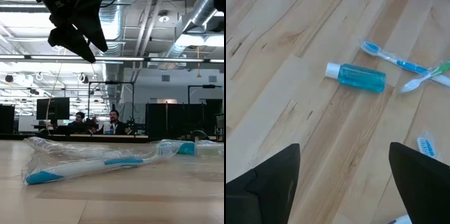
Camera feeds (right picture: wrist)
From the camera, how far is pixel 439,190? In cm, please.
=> Estimated at 6.8 centimeters.
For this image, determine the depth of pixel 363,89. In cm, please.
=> 31.7 centimeters or so.
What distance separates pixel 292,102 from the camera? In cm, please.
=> It's about 29.8 centimeters away.
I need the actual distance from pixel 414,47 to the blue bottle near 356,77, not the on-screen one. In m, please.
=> approx 0.133 meters
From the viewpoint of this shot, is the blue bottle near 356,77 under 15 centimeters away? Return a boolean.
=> False
